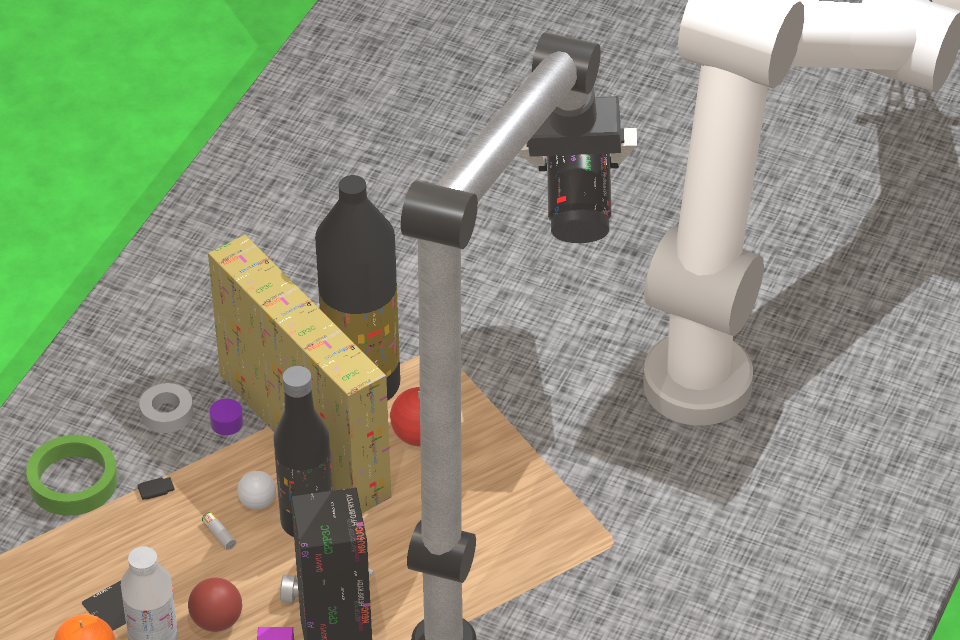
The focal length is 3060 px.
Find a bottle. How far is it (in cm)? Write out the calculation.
Pixel: (148, 598)
Endpoints: (122, 597), (172, 591)
Size in pixels = √((172 − 122)² + (597 − 591)²) = 50 px
Real size ≈ 5.2 cm
Distance = focal length × real size ÷ size in pixels = 3060 × 5.2 ÷ 50 = 318.2 cm
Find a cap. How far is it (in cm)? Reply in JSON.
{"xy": [226, 416], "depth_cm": 346.9}
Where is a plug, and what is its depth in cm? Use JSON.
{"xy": [155, 488], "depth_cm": 341.3}
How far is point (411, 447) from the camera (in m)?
3.463
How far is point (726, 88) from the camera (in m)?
3.210
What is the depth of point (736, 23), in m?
3.162
